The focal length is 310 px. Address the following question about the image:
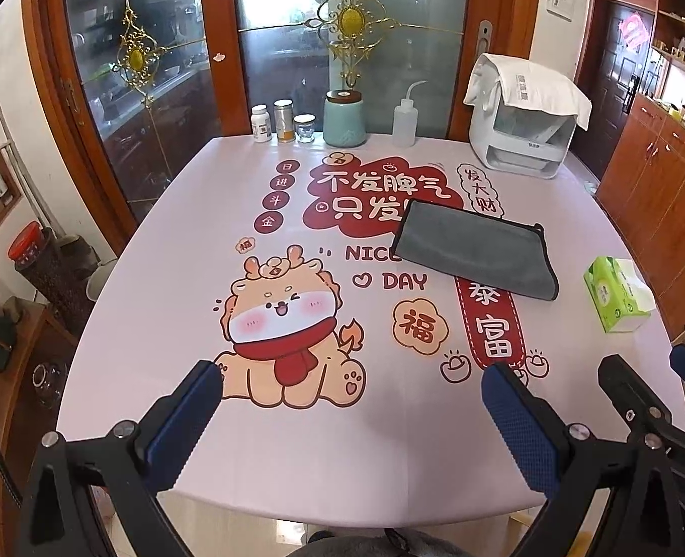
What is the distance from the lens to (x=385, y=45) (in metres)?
0.64

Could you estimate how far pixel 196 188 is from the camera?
2.139 feet

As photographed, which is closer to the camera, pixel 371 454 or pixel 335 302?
pixel 371 454

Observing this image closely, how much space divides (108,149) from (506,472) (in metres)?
1.50

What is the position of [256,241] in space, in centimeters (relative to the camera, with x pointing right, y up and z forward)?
(-15.3, 6.6, 53.4)

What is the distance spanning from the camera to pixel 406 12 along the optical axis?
1.827 feet

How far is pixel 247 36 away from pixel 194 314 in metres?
0.73

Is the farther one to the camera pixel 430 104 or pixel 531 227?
pixel 430 104

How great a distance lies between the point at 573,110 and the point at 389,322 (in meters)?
0.66

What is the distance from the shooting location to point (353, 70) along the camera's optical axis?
0.70 m

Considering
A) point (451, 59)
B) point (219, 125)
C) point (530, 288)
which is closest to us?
point (530, 288)

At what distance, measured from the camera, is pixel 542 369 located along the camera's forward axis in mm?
369

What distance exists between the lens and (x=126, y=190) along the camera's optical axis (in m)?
1.07

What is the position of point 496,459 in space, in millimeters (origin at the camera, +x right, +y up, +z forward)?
(187, -223, 298)

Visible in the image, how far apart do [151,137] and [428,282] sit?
3.481 ft

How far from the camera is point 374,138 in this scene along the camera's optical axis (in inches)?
30.93

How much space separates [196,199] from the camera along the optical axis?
0.63m

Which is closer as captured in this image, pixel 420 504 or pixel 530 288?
pixel 420 504

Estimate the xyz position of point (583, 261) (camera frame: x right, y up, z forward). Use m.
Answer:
(0.499, 0.035, 0.501)

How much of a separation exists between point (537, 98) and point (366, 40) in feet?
1.47

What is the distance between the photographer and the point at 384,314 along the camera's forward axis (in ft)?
1.43

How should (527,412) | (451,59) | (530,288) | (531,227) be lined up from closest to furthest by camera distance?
(527,412), (530,288), (531,227), (451,59)

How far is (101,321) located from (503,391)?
58.5 centimetres
